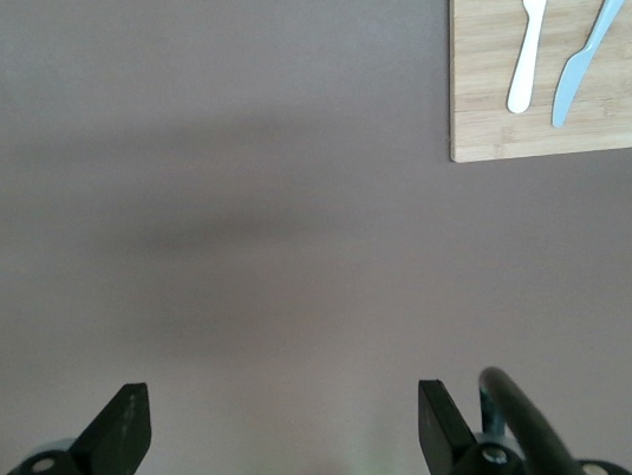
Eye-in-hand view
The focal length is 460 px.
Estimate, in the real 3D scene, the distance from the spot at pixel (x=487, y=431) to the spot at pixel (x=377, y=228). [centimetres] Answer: about 41.7 centimeters
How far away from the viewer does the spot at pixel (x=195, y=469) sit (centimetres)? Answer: about 65.9 centimeters
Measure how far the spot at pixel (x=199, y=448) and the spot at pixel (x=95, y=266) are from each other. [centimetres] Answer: about 29.6 centimeters
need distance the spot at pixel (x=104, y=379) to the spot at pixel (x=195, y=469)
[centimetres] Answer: about 18.7 centimeters
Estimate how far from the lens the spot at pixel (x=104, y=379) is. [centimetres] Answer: about 60.6 centimeters
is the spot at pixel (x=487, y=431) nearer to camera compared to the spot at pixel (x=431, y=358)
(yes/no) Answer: yes
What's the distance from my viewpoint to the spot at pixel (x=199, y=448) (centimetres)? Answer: about 64.6 centimeters
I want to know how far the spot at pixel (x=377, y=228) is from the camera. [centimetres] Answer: about 53.9 centimeters
